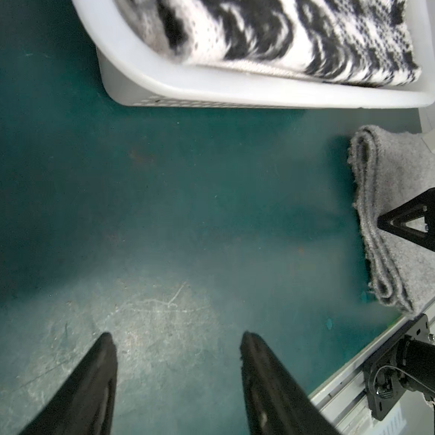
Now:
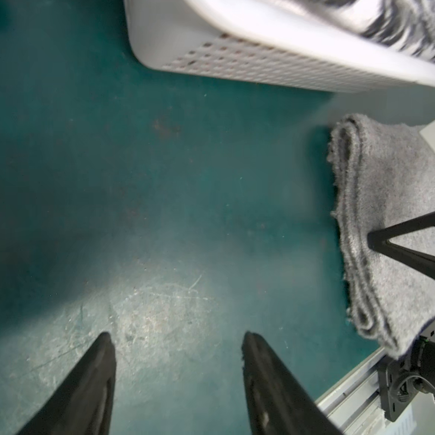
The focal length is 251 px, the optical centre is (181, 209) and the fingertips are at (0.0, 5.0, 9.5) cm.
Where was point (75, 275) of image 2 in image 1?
[59, 297]
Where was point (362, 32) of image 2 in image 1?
[302, 71]
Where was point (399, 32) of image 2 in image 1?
[340, 66]
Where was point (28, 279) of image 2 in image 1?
[15, 303]
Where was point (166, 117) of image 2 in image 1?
[141, 146]
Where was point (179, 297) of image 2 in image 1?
[159, 312]
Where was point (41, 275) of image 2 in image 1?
[28, 299]
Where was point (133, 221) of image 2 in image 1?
[113, 244]
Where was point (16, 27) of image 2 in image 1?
[1, 79]
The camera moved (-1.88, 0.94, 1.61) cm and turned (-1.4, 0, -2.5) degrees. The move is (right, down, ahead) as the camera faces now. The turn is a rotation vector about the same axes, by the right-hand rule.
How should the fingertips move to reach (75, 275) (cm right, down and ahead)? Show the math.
Same point in image 1: (59, 297)
Lens distortion: small
Without the rotation = (59, 297) rotated by (1.4, 0, 2.5) degrees = (56, 285)
Parallax in x = 56 - 75 = -19 px
Pixels from centre = 56 - 181 = -125 px
Depth = (focal length * move right - pixels from centre * move ahead) / parallax = (251 * (-1.88) - (-125) * 1.61) / (-19) = (-471.88 - (-201.25)) / (-19) = -270.63 / (-19) = 14.2 cm
Right of the camera ~ -6.0 cm
Down from the camera ~ 3.5 cm
Offset = (right, down, depth) - fingertips = (-6.0, 3.5, 14.2) - (0.0, 5.0, 9.5) = (-6.0, -1.5, 4.7) cm
If I closed now, would that point be between the fingertips? no
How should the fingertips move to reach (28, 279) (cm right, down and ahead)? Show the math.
Same point in image 1: (15, 303)
Lens distortion: small
Without the rotation = (15, 303) rotated by (1.4, 0, 2.5) degrees = (13, 289)
Parallax in x = 13 - 28 = -15 px
Pixels from centre = 13 - 181 = -168 px
Depth = (focal length * move right - pixels from centre * move ahead) / parallax = (251 * (-1.88) - (-168) * 1.61) / (-15) = (-471.88 - (-270.48)) / (-15) = -201.4 / (-15) = 13.4 cm
Right of the camera ~ -8.2 cm
Down from the camera ~ 3.5 cm
Offset = (right, down, depth) - fingertips = (-8.2, 3.5, 13.4) - (0.0, 5.0, 9.5) = (-8.2, -1.5, 3.9) cm
If I closed now, would that point be between the fingertips? no
